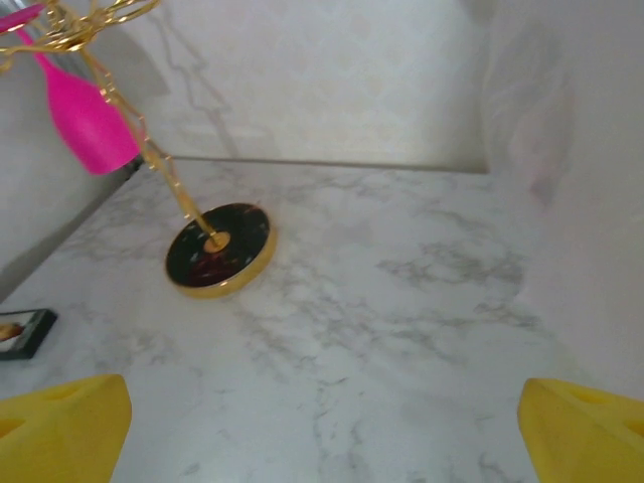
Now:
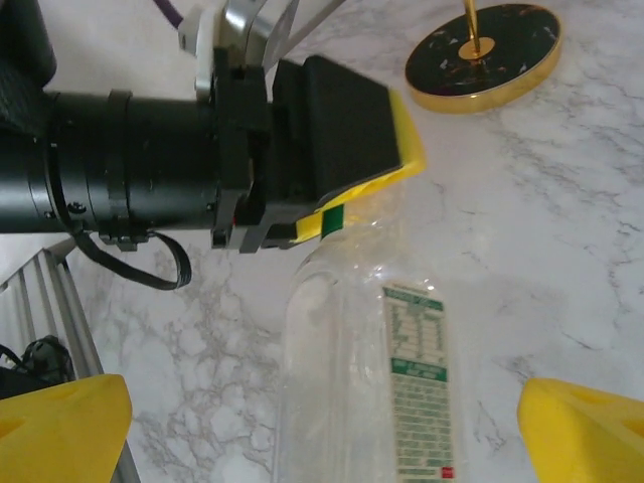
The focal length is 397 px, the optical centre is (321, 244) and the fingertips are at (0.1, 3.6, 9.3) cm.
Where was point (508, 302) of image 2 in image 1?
[251, 469]
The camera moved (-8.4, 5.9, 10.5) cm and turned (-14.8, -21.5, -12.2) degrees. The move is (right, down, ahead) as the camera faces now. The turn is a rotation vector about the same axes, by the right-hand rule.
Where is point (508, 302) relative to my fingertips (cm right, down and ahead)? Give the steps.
Same point in image 1: (251, 469)
Lens distortion: small
Corrected for the turn = (251, 469) rotated by (14.8, 21.5, 12.2) degrees = (370, 344)
Parallax in x = 370 - 508 = -138 px
Pixels from centre = 370 - 321 = 49 px
Depth = (focal length · move right - pixels from centre · move ahead) / parallax = (397 · (-8.4) - 49 · 10.5) / (-138) = (-3334.8 - 514.5) / (-138) = -3849.3 / (-138) = 27.9 cm
Right of the camera = (x - centre x) · depth / focal length = (508 - 321) · 27.9 / 397 = 13.1 cm
Down from the camera = (y - centre y) · depth / focal length = (302 - 244) · 27.9 / 397 = 4.1 cm
Offset = (right, down, depth) - fingertips = (13.1, 4.1, 27.9) - (0.1, 3.6, 9.3) = (13.0, 0.5, 18.6) cm
Between the fingers? no
